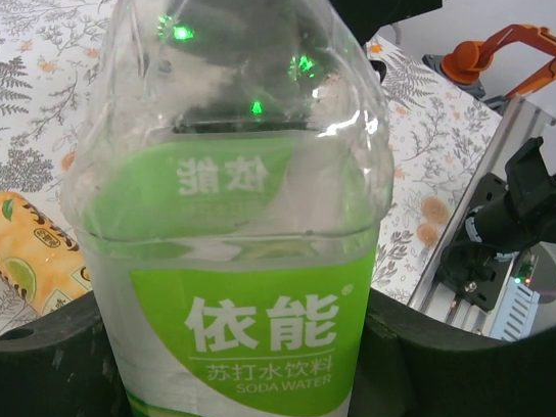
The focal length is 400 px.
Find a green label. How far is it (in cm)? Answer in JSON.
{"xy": [269, 336], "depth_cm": 7.1}
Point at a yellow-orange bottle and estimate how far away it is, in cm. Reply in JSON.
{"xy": [8, 234], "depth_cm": 31.7}
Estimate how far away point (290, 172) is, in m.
0.064
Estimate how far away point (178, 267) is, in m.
0.065
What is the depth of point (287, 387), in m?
0.077
